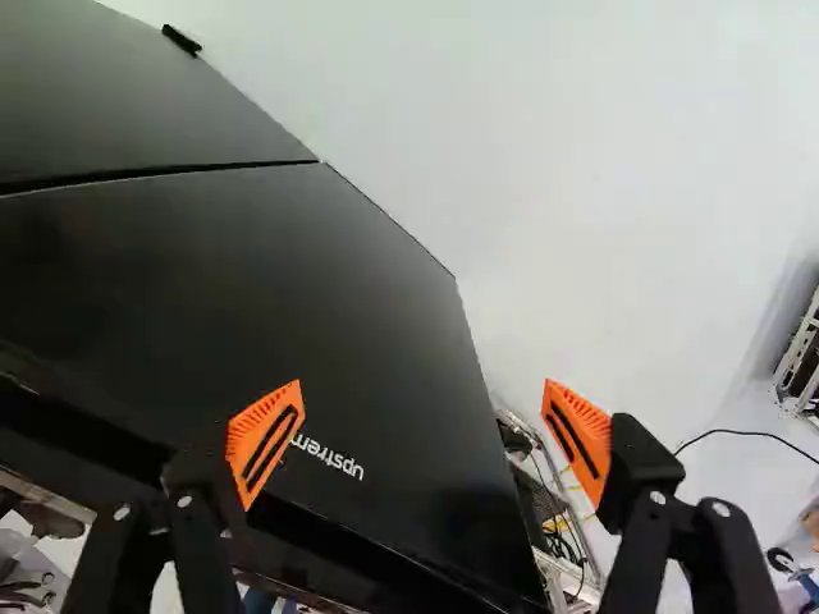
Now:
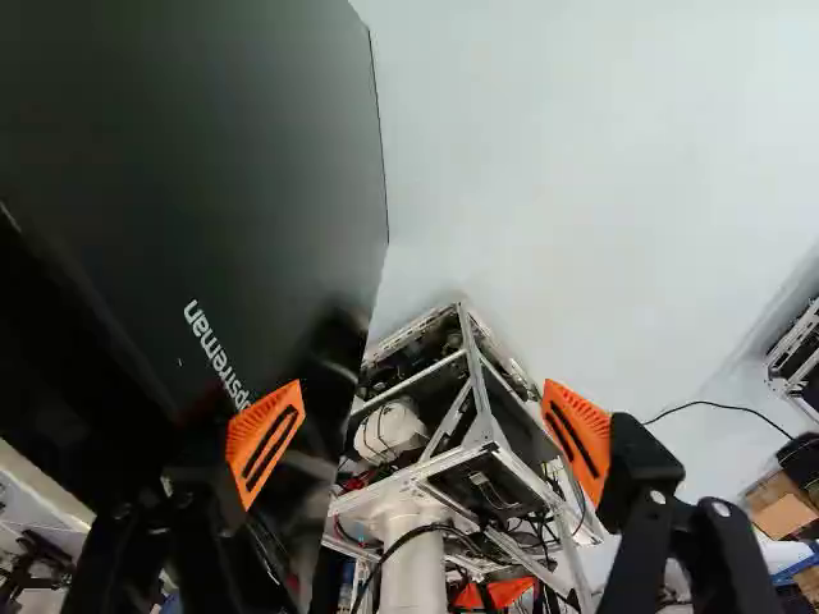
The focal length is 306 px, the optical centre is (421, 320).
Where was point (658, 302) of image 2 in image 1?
[639, 340]
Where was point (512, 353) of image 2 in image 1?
[507, 404]
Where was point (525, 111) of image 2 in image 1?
[470, 202]
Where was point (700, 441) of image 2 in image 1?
[729, 471]
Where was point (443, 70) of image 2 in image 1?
[395, 184]
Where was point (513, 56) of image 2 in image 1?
[451, 164]
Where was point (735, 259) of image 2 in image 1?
[705, 291]
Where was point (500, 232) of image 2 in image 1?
[471, 299]
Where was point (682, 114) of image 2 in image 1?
[612, 181]
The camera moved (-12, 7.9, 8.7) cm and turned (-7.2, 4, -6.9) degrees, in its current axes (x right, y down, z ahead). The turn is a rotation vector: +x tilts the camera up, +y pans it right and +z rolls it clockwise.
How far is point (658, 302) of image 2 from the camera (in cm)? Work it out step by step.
Same point in image 1: (639, 340)
Lens distortion: small
With the camera's turn undone = (639, 340) rotated by (7.2, -4, 6.9) degrees = (606, 325)
Disparity in x = 606 - 658 = -52 px
Pixels from centre = 606 - 421 = 185 px
Depth = (focal length × move right - pixels from centre × move ahead) / disparity = (306 × (-12) - 185 × 8.7) / (-52) = (-3672 - 1609.5) / (-52) = -5281.5 / (-52) = 101.6 cm
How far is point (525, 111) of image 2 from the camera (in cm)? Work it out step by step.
Same point in image 1: (470, 202)
Lens distortion: small
With the camera's turn undone = (470, 202) rotated by (7.2, -4, 6.9) degrees = (467, 163)
Disparity in x = 467 - 525 = -58 px
Pixels from centre = 467 - 421 = 46 px
Depth = (focal length × move right - pixels from centre × move ahead) / disparity = (306 × (-12) - 46 × 8.7) / (-58) = (-3672 - 400.2) / (-58) = -4072.2 / (-58) = 70.2 cm
